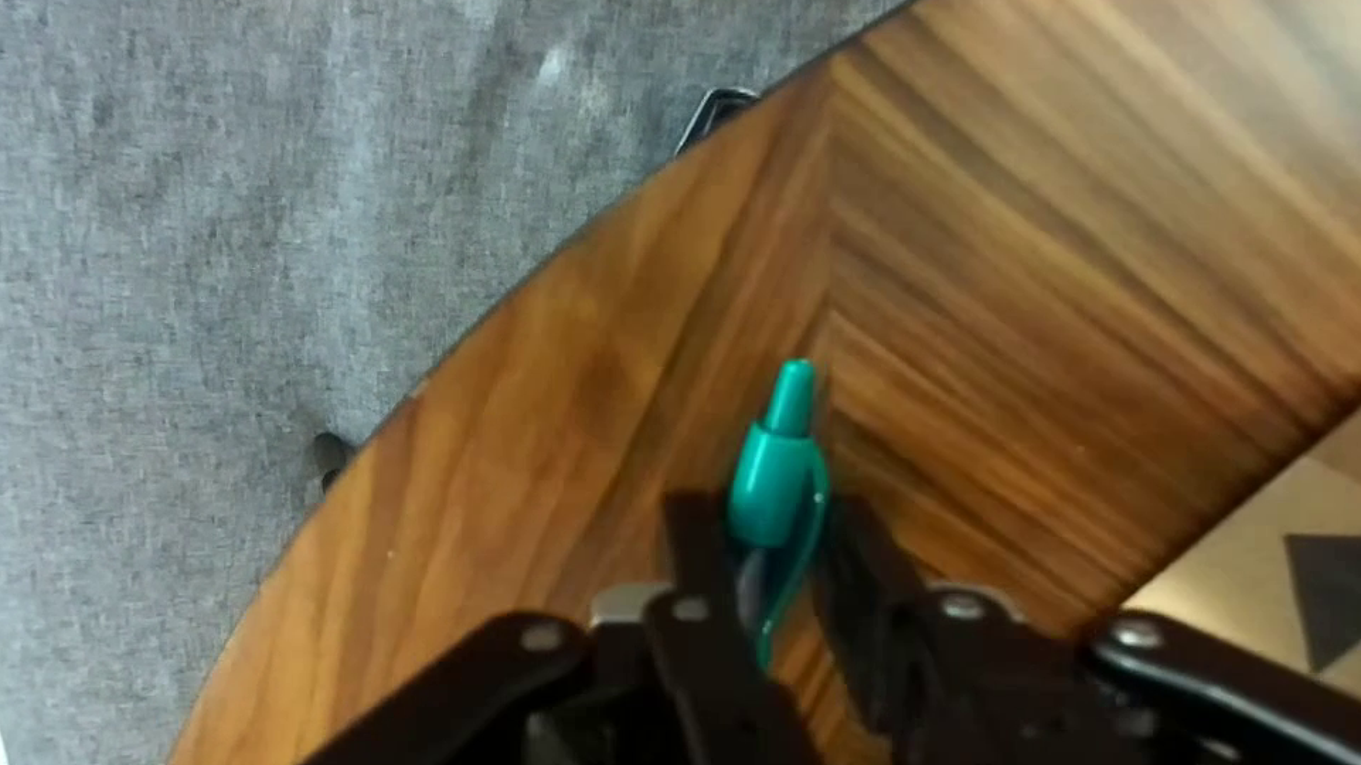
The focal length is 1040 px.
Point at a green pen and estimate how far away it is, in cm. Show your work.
Location: (781, 482)
Edges: (725, 498), (823, 525)
Span in pixels = √((823 - 725)² + (525 - 498)²) = 102 px
Physical span ≈ 1.6 cm
Depth = focal length × physical span / span in pixels = 1040 × 1.6 / 102 = 16.3 cm
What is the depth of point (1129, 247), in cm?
15.8
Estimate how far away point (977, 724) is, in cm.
10.1
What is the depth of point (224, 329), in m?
0.628
